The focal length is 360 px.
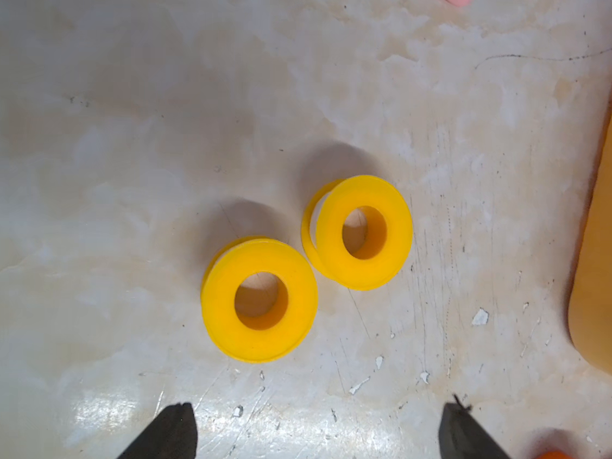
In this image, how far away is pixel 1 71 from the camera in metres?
0.162

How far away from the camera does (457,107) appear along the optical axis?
9.14 inches

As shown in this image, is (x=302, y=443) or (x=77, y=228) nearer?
(x=77, y=228)

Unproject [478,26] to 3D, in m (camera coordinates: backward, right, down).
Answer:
(-0.234, 0.112, -0.124)

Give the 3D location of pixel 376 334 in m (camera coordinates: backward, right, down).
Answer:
(-0.223, 0.043, 0.059)

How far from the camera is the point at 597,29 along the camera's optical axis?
0.870 ft

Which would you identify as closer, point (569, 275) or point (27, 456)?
point (27, 456)

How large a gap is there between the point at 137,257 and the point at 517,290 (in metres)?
0.243

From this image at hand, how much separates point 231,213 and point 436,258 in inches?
5.19

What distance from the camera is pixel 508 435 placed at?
25.7 centimetres

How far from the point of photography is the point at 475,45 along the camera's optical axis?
234mm

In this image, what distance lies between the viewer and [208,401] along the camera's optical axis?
0.196 meters

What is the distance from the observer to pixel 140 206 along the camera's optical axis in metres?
0.181

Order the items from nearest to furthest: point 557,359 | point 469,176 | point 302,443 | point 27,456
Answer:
point 27,456 → point 302,443 → point 469,176 → point 557,359

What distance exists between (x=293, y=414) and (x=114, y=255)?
0.415ft

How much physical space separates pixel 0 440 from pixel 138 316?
7.7cm

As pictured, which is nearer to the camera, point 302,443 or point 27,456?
point 27,456

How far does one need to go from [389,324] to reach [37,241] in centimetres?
19.1

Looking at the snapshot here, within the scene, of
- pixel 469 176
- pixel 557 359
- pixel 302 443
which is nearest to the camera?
pixel 302 443

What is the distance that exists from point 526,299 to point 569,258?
0.048 m

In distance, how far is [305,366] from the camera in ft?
0.692

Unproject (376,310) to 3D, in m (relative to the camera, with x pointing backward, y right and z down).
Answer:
(-0.222, 0.043, 0.046)

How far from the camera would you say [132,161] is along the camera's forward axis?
0.179 meters
